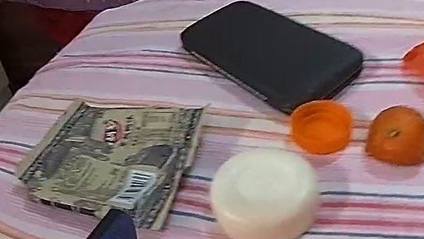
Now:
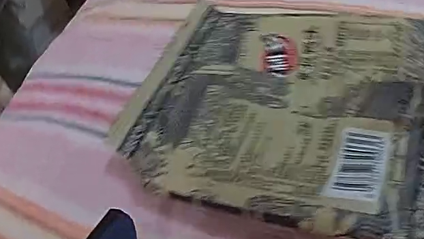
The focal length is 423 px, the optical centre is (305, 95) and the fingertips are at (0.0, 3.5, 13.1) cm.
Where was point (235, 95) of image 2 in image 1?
[83, 153]
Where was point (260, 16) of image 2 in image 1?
[107, 109]
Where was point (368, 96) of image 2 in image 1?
[148, 153]
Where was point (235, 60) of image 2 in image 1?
[89, 134]
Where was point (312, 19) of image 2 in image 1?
[132, 110]
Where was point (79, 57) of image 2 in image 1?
[4, 130]
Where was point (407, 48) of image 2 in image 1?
[176, 126]
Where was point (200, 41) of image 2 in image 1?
[73, 123]
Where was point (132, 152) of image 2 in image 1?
[26, 180]
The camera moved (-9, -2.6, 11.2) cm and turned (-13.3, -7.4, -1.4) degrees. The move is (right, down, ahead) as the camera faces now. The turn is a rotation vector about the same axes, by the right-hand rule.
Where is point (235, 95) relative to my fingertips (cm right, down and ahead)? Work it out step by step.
In image 1: (83, 153)
Lens distortion: too large to triangulate
Estimated depth ≈ 16.2 cm
Right of the camera = (x − centre x) × depth / focal length = (235 − 305) × 16.2 / 423 = -2.7 cm
Down from the camera = (y − centre y) × depth / focal length = (95 − 95) × 16.2 / 423 = 0.0 cm
From the fingertips = (right, down, depth) − fingertips = (-2.7, 0.0, 16.2) − (0.0, 3.5, 13.1) = (-2.7, -3.5, 3.1) cm
Between the fingers? no
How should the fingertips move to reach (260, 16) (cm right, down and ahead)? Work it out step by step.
In image 1: (107, 109)
Lens distortion: too large to triangulate
Estimated depth ≈ 18.8 cm
Right of the camera = (x − centre x) × depth / focal length = (260 − 305) × 18.8 / 423 = -2.0 cm
Down from the camera = (y − centre y) × depth / focal length = (16 − 95) × 18.8 / 423 = -3.5 cm
From the fingertips = (right, down, depth) − fingertips = (-2.0, -3.5, 18.8) − (0.0, 3.5, 13.1) = (-2.0, -7.0, 5.7) cm
Between the fingers? no
